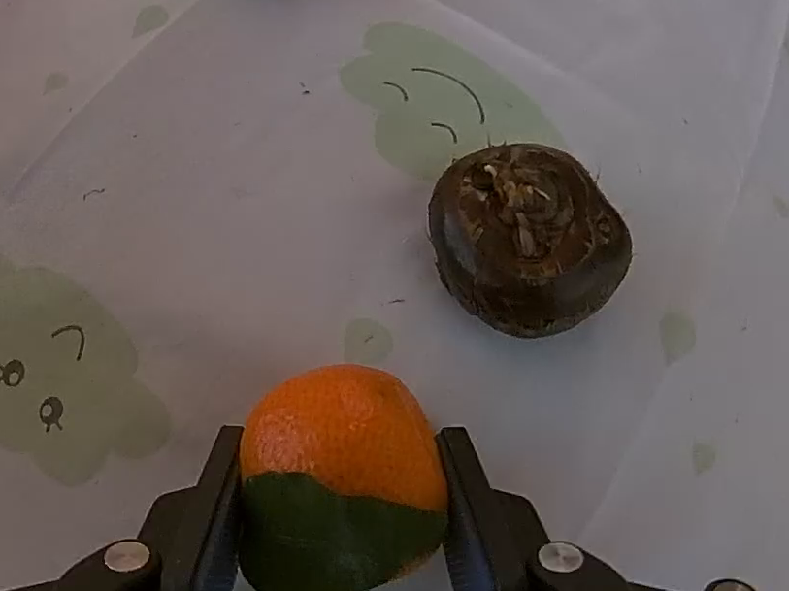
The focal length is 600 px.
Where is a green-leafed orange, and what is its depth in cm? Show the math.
Position in the image: (341, 463)
Opposite edges: (242, 483), (444, 483)
Apparent span = 444 - 242 = 202 px
True span ~ 3.5 cm
Depth = focal length * true span / apparent span = 600 * 3.5 / 202 = 10.4 cm
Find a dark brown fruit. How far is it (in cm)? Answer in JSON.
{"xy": [529, 244], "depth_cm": 11.6}
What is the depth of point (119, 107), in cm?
15.3
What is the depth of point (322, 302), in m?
0.136
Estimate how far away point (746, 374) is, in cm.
12.8
